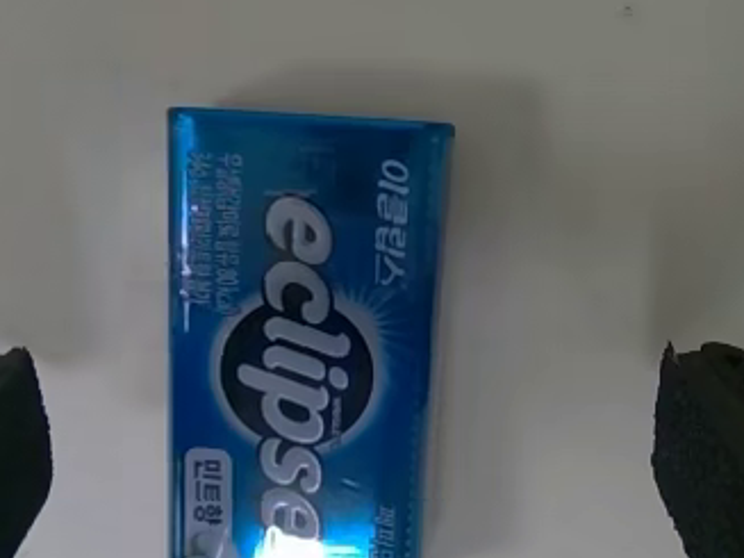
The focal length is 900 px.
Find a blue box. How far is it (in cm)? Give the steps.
Position in the image: (306, 215)
Opposite edges: (172, 367), (431, 383)
Apparent size = √((431 − 172)² + (383 − 367)²) = 259 px
Physical size ≈ 3.5 cm
Depth = focal length × physical size ÷ apparent size = 900 × 3.5 ÷ 259 = 12.2 cm
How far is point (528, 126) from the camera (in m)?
0.137
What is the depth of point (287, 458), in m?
0.123
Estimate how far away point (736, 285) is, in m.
0.142
